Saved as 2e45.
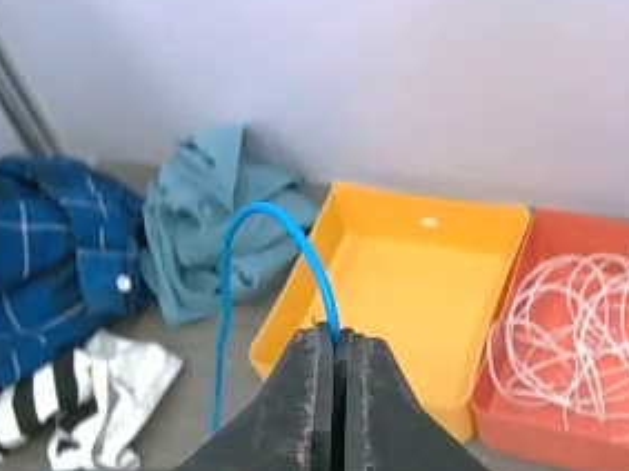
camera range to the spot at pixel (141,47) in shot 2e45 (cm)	85.1
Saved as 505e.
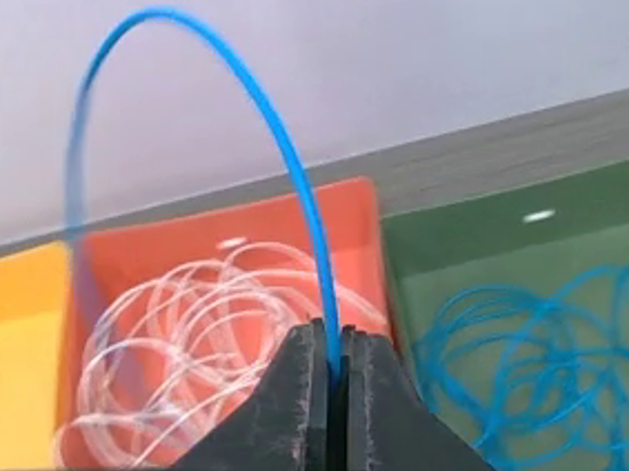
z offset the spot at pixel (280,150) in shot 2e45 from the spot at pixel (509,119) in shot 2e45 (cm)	14.5
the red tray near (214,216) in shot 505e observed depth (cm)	51.9
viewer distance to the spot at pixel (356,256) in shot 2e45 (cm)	81.7
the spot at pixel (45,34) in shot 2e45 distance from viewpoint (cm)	88.9
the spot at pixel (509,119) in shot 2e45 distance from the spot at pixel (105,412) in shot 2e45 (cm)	42.0
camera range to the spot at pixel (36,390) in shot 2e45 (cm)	73.3
